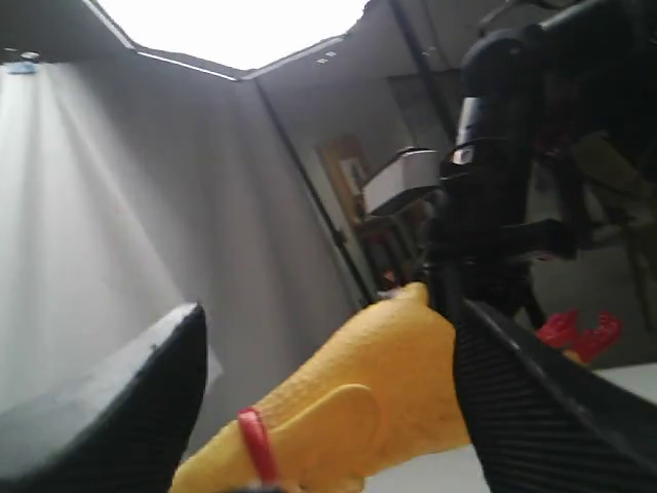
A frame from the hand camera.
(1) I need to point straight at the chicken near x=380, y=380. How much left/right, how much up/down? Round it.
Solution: 0.02 meters right / 0.08 meters down
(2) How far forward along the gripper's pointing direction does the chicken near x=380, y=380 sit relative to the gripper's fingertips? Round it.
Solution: Approximately 0.09 meters
